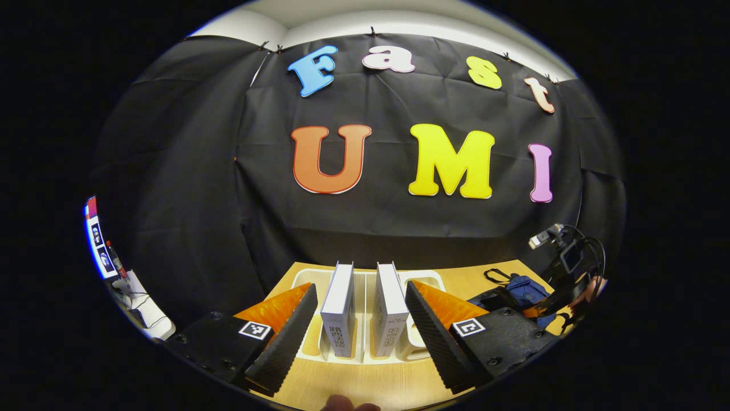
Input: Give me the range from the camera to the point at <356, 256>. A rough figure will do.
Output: 60 cm
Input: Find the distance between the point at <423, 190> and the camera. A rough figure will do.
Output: 51 cm
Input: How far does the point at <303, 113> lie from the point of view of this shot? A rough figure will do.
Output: 47 cm
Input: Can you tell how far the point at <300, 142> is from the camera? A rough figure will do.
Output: 49 cm
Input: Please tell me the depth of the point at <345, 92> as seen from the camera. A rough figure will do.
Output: 45 cm
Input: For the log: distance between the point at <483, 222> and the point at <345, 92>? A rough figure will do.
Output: 68 cm
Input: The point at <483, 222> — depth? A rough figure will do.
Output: 54 cm
